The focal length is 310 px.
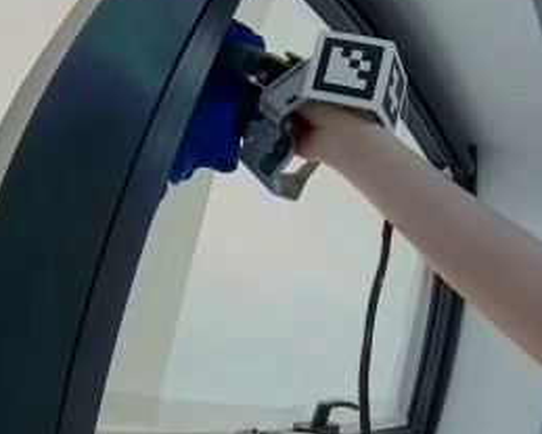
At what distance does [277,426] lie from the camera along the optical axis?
440 mm

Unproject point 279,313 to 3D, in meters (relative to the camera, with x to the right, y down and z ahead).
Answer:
(0.013, 0.145, 0.460)

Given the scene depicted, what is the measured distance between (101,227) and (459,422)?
2.948ft

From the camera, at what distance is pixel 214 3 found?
315mm

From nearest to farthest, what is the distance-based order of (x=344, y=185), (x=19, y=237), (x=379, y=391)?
(x=19, y=237), (x=344, y=185), (x=379, y=391)

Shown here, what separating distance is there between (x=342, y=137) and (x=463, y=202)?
111 millimetres

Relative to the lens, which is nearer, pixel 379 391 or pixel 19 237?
pixel 19 237

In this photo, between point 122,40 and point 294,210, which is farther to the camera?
point 294,210

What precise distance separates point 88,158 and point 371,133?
217mm

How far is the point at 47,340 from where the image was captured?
0.17 meters

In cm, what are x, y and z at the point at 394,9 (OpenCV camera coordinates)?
(26.1, -45.0, 61.7)

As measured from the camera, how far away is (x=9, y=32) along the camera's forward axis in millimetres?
238

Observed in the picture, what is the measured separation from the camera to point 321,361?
1.703 feet

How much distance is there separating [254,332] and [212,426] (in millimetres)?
144

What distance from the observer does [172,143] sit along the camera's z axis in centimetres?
27.4

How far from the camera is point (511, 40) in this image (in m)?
0.57

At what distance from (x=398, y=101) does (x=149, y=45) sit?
0.723 ft

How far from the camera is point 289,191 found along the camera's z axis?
320 millimetres

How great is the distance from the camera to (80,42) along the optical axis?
20.2cm

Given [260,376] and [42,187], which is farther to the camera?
[260,376]

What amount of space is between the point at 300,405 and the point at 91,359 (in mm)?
396

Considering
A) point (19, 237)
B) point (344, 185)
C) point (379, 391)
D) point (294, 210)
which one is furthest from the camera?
point (379, 391)

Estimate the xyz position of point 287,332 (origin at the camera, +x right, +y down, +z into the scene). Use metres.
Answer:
(0.027, 0.178, 0.468)
